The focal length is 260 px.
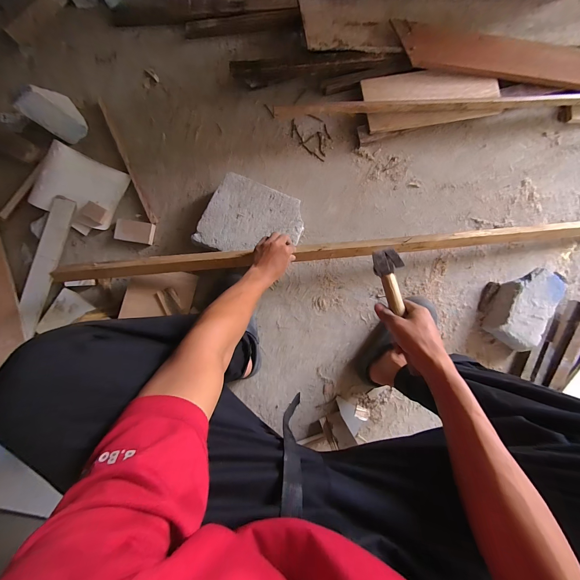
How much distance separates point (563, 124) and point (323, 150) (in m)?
0.72

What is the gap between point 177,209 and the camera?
0.73m

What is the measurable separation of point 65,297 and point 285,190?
65.6 cm

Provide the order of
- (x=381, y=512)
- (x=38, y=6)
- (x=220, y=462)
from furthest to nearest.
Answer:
1. (x=38, y=6)
2. (x=381, y=512)
3. (x=220, y=462)

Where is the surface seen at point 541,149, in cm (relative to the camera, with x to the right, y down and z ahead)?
(74.1, -41.5, 77.9)

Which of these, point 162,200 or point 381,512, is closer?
point 381,512

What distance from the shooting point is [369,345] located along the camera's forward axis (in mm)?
702

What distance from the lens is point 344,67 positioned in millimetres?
726

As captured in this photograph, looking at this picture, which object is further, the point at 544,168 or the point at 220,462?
the point at 544,168

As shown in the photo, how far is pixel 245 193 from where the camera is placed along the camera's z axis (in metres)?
0.68

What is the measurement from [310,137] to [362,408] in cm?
77.6

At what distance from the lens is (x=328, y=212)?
755mm

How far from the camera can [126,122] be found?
730mm

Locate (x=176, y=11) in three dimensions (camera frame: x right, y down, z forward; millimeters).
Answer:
(-321, -788, 750)

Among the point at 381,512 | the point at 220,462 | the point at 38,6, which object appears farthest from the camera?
the point at 38,6

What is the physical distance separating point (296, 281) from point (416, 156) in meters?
0.50

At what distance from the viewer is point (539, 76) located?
731mm

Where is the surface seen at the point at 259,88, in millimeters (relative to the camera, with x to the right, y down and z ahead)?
(-87, -570, 748)

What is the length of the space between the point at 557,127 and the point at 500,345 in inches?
26.42

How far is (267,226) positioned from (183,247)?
0.26 meters

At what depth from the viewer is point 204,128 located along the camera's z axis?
750 mm

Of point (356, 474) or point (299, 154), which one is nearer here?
point (356, 474)

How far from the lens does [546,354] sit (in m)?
0.73
